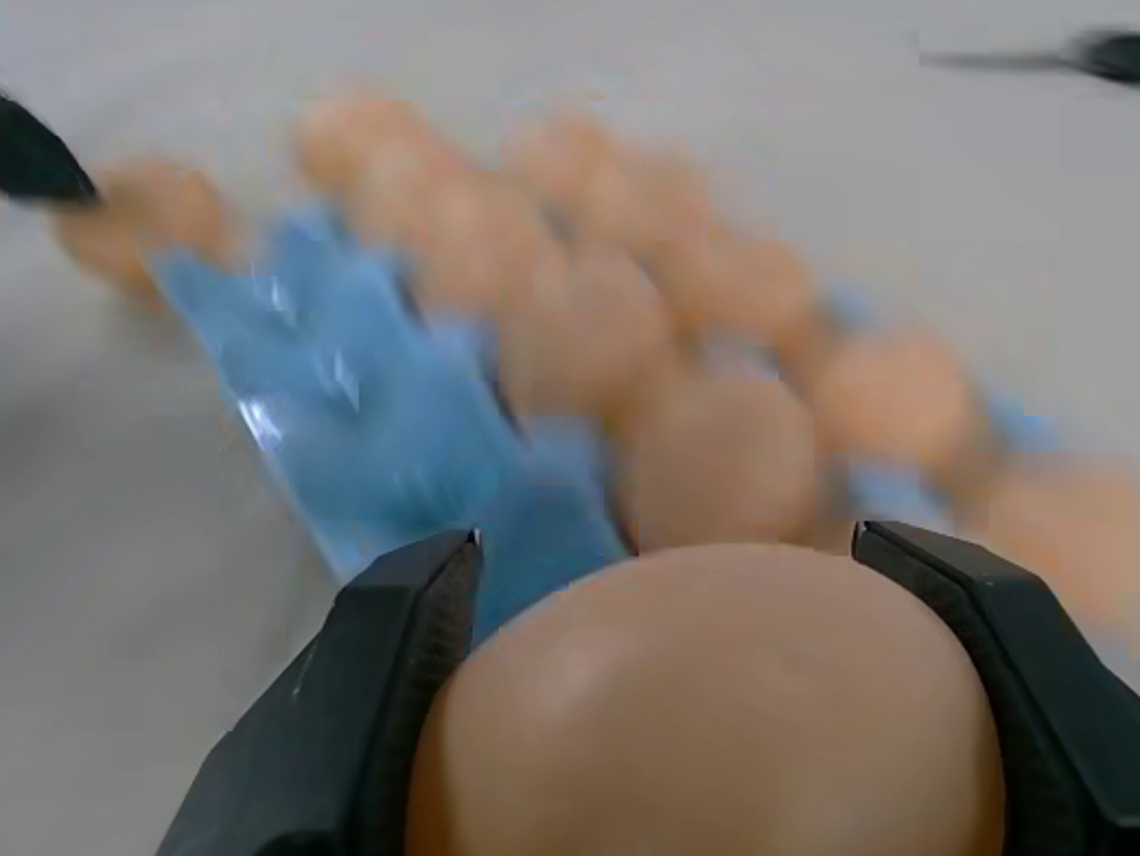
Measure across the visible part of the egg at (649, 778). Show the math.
Actual size ≈ 4.5 cm
Opposite edges: (412, 778), (1001, 778)
Apparent size = 1001 − 412 = 589 px
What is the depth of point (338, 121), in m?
0.320
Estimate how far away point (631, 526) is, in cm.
17.3
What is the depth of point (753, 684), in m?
0.064
